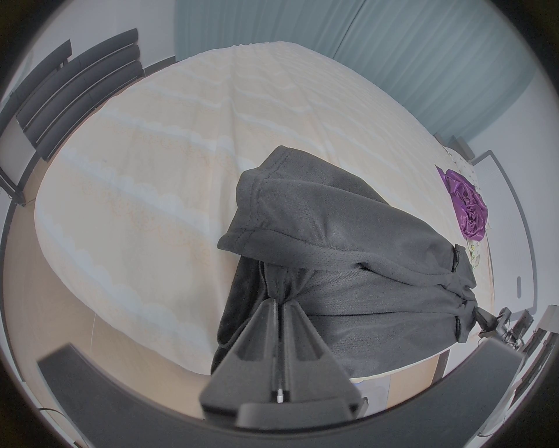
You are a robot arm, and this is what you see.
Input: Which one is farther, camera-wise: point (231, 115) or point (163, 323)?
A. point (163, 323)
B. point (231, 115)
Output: B
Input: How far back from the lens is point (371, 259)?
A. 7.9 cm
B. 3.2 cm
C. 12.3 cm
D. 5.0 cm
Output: C
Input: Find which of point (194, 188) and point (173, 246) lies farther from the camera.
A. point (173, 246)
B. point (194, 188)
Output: B
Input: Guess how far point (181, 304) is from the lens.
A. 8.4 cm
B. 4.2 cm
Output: A
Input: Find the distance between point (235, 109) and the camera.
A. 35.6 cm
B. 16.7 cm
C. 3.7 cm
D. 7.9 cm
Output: B
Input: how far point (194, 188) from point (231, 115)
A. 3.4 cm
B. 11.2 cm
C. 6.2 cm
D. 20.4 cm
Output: B
